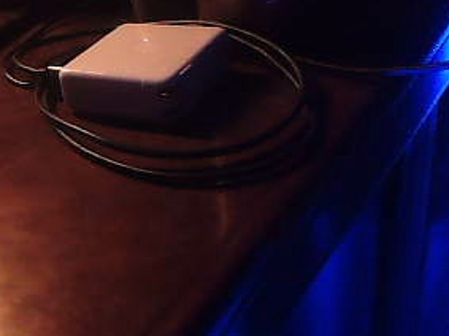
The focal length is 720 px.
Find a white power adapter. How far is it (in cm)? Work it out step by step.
Pixel: (148, 72)
Edges: (59, 73), (218, 73)
Size in the image = 218 - 59 = 159 px
Actual size ≈ 9.4 cm
Depth = focal length * actual size / size in the image = 720 * 9.4 / 159 = 42.6 cm
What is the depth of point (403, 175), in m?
0.856
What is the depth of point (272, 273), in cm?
32.0
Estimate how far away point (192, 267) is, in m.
0.304
